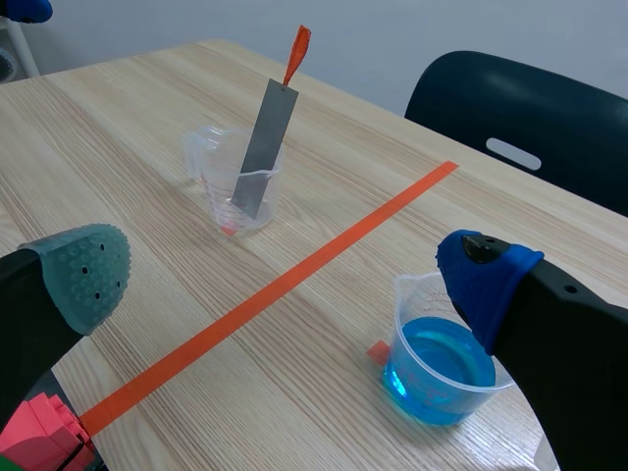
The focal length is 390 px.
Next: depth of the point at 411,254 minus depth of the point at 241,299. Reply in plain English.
Subtracting the depth of the point at 241,299 from that of the point at 411,254 gives 0.061 m.

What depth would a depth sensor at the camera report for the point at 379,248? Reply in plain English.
From the viewpoint of this photo, the point at 379,248 is 0.434 m away.

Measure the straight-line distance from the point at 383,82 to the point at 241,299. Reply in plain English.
The distance separating the point at 383,82 and the point at 241,299 is roughly 1.037 m.

